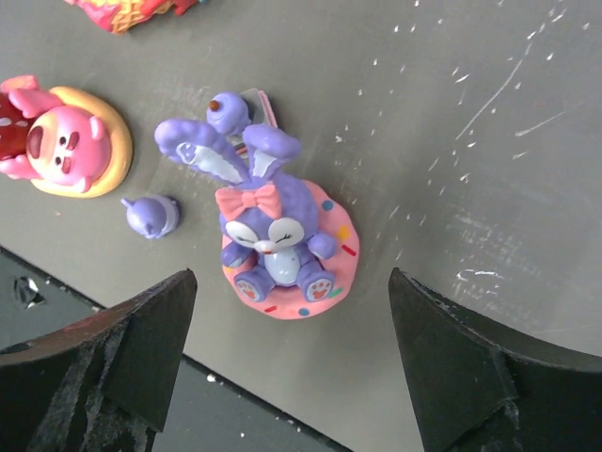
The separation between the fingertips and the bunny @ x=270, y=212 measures 0.038 m.
